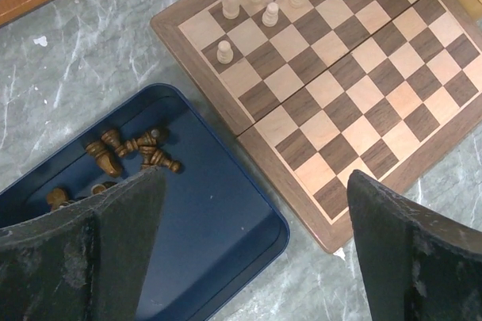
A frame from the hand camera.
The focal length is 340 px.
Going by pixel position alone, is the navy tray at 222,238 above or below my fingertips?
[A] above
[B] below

B

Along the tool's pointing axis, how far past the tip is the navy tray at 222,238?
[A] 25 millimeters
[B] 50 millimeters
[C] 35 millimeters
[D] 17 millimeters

B

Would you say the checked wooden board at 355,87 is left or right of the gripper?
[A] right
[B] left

A

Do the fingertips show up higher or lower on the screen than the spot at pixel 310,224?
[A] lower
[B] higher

B

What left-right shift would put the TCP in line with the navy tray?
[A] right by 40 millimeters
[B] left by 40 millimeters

B

